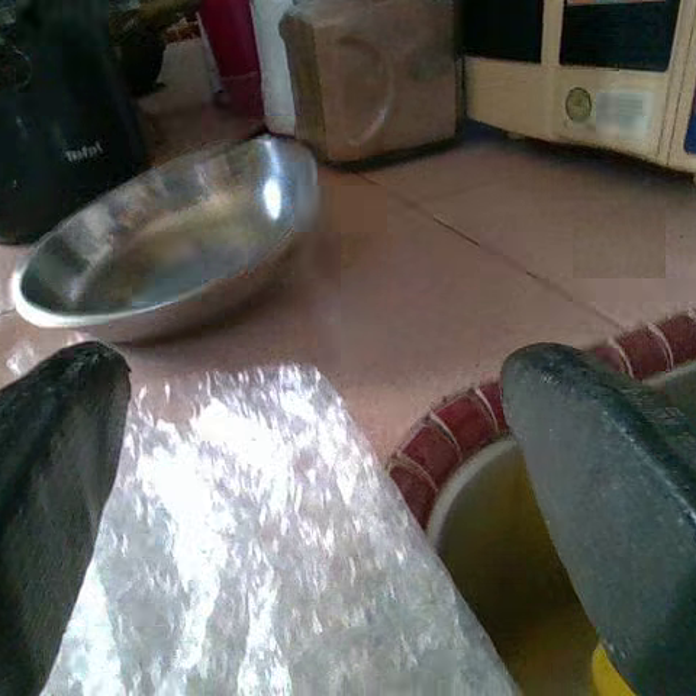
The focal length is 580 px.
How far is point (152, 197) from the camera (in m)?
0.364
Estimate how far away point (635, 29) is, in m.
0.287
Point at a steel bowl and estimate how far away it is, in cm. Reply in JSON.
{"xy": [186, 239], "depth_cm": 35.3}
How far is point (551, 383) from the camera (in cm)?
8.5
